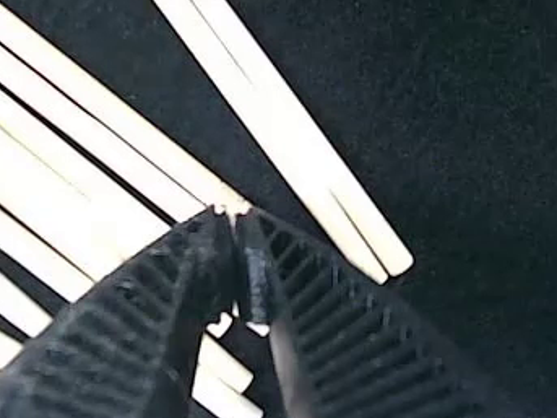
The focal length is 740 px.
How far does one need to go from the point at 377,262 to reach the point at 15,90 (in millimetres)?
80

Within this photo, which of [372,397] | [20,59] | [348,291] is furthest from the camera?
[20,59]

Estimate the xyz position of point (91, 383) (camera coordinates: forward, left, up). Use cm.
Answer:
(9.4, 2.3, -2.1)

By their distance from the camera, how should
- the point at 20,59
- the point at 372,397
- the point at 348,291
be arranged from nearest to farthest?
the point at 372,397 < the point at 348,291 < the point at 20,59

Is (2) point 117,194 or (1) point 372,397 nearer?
(1) point 372,397

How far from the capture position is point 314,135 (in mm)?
149

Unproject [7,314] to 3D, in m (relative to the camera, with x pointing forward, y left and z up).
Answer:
(0.148, 0.053, -0.020)

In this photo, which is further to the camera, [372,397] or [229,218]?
[229,218]

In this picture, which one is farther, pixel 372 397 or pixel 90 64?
pixel 90 64

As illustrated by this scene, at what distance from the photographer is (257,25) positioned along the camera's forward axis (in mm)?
148

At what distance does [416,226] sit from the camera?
15.2 centimetres

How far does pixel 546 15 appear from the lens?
0.494 feet

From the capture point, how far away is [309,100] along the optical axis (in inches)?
5.89

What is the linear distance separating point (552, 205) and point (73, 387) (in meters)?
0.104

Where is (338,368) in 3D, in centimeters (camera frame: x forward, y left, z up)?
(9.7, -0.8, -2.0)

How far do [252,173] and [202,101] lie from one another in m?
0.018

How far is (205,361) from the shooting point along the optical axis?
0.494 ft

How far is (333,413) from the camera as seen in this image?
3.54 inches

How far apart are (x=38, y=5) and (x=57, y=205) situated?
4.0 cm

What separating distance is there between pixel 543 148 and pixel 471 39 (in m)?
0.027

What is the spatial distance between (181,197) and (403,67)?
0.173 ft

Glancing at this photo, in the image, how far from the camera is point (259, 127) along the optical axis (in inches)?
5.87

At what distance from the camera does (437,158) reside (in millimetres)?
151
